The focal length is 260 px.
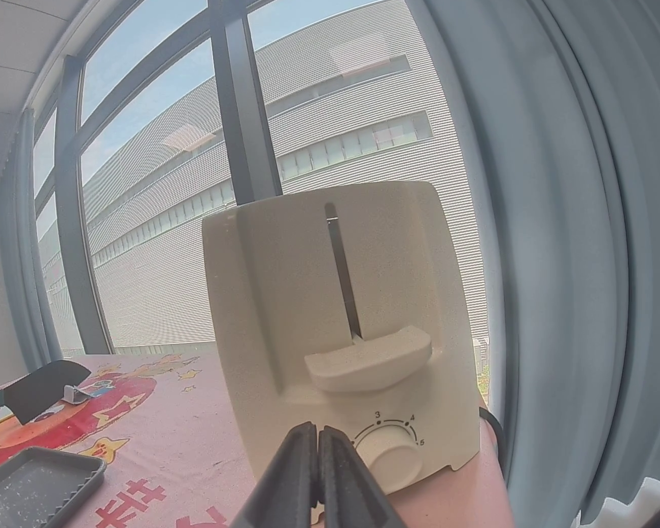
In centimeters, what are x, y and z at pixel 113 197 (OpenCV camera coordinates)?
(-109.8, -37.1, 109.7)

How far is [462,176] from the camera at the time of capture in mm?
555

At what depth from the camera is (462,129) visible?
460mm

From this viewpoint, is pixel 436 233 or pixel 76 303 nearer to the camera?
pixel 436 233

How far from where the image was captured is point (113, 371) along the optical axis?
1.439ft

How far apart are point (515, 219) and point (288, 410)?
0.510 metres

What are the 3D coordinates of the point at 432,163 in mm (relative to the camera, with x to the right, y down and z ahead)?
(240, -240, 585)

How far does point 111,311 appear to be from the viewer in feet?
4.015

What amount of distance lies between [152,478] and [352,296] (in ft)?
0.685

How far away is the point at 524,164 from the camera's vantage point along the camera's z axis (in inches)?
15.49

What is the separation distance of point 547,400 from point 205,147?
3.885 feet

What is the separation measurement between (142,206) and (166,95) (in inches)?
19.21

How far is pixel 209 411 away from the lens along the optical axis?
0.798 feet

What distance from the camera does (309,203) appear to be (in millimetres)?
110

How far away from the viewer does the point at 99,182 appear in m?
1.164

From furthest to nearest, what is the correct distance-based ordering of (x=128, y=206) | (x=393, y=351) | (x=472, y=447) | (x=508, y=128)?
(x=128, y=206)
(x=508, y=128)
(x=472, y=447)
(x=393, y=351)

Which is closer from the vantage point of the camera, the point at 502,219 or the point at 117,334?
the point at 502,219

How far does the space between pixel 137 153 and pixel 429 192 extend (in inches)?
52.82

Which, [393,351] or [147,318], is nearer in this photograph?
[393,351]

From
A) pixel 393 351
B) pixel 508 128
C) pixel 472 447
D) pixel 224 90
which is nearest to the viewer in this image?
pixel 393 351

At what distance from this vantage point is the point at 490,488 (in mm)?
97

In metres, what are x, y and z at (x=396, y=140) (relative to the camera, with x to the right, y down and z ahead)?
(0.162, -0.303, 0.613)

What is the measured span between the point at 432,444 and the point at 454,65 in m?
0.637
